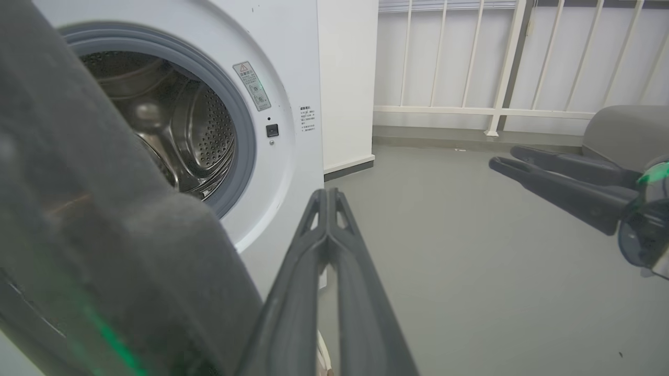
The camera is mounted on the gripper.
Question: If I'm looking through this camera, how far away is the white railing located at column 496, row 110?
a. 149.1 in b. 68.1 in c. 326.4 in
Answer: b

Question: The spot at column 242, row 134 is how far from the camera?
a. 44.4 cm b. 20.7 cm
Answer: a

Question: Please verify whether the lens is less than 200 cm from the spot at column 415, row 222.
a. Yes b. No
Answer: a

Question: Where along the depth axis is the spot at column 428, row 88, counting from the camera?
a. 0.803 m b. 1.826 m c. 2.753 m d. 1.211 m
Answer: b

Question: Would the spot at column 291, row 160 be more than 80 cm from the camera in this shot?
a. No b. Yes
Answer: a

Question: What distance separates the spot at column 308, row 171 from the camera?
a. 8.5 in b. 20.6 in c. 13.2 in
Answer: b

